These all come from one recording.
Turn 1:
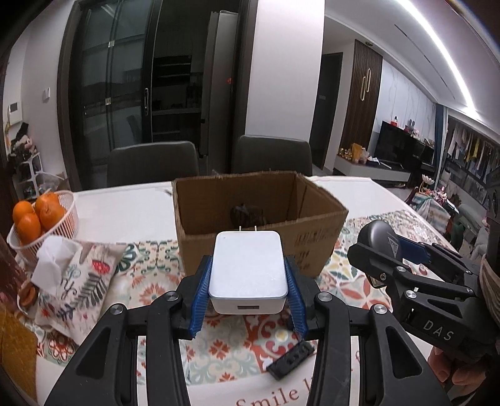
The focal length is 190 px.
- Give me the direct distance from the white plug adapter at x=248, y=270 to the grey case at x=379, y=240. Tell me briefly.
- The distance is about 10.4 cm.
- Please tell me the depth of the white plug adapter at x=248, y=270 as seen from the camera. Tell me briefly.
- That's 10.5 cm.
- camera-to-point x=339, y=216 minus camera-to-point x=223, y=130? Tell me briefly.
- Depth difference is -128.8 cm.
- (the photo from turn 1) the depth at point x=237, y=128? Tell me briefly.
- Roughly 136.5 cm from the viewpoint.
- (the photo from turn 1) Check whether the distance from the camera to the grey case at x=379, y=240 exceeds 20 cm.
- No
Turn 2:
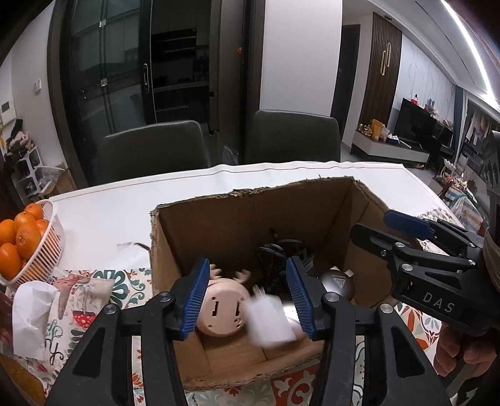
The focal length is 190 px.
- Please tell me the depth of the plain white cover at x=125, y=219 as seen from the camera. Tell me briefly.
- 35.0 cm, roughly.
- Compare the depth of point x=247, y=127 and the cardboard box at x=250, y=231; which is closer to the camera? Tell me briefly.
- The cardboard box at x=250, y=231.
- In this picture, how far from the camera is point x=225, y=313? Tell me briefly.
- The camera is 18.0 cm from point x=225, y=313.
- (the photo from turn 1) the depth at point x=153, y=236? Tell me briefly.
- The depth is 38.6 cm.
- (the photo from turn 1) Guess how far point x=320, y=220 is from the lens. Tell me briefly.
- About 22.8 cm.
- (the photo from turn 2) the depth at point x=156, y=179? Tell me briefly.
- 46.3 cm, roughly.
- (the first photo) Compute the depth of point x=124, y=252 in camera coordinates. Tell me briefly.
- 30.8 cm.
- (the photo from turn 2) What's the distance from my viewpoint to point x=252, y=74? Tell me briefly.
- The depth is 98.9 cm.
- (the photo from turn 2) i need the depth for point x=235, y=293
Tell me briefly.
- Depth: 18.7 cm.
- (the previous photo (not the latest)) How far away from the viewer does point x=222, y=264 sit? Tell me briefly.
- Approximately 10.8 cm.
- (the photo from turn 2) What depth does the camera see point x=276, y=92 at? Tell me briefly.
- Approximately 110.0 cm.
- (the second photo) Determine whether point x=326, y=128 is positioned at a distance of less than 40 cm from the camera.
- No
